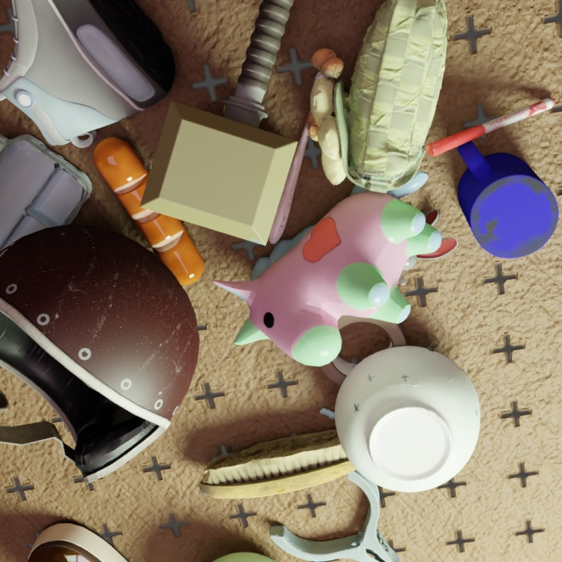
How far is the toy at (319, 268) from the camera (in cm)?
75.2
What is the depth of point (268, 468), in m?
0.843
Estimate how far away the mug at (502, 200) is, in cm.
73.3
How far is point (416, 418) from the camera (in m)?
0.753
